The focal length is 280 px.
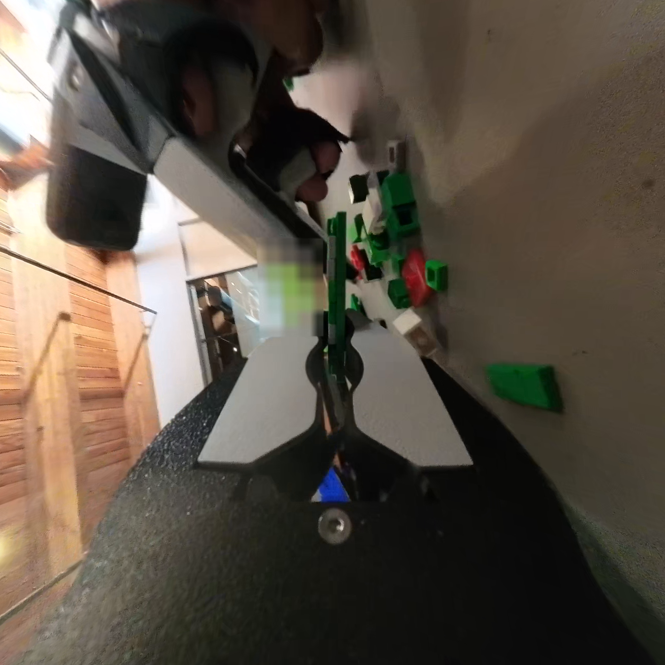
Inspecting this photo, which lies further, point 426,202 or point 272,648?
point 426,202

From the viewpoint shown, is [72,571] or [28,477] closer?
[72,571]

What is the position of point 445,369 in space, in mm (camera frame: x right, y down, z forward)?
(41, 14, 102)

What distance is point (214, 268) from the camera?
4.188 m

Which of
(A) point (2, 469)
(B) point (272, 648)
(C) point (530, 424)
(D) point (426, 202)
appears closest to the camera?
(B) point (272, 648)

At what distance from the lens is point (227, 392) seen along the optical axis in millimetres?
82

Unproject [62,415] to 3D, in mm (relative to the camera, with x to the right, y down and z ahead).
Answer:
(-2425, 742, 2506)

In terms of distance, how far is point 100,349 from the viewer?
139.86 inches

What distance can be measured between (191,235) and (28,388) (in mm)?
2718

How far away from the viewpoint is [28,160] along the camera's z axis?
285.9cm

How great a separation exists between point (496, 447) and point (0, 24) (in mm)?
6089

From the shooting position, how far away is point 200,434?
0.229 feet

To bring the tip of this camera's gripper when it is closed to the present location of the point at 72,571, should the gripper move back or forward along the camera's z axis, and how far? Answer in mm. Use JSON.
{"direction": "forward", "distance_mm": 2102}

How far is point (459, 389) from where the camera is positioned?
0.275 feet

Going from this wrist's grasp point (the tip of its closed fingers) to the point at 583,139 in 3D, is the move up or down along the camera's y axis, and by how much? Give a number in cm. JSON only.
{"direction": "up", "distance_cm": 1.7}

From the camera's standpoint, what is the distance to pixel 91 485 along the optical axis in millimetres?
2947

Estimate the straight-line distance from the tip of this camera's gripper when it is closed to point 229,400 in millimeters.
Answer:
77

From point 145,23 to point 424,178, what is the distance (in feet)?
0.312

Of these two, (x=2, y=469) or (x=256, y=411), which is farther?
(x=2, y=469)

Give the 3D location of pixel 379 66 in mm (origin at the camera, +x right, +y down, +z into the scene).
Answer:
(16, -88, 93)

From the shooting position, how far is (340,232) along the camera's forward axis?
97 millimetres

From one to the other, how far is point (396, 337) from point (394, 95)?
0.079m

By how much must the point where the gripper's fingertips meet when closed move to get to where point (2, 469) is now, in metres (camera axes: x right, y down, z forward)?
(-2.642, 1.107, 2.093)

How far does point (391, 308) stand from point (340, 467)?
209 millimetres

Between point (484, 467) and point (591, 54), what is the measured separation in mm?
71

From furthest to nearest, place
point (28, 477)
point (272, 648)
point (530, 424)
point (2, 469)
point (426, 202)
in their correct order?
point (28, 477)
point (2, 469)
point (426, 202)
point (530, 424)
point (272, 648)

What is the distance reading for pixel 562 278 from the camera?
0.154 feet
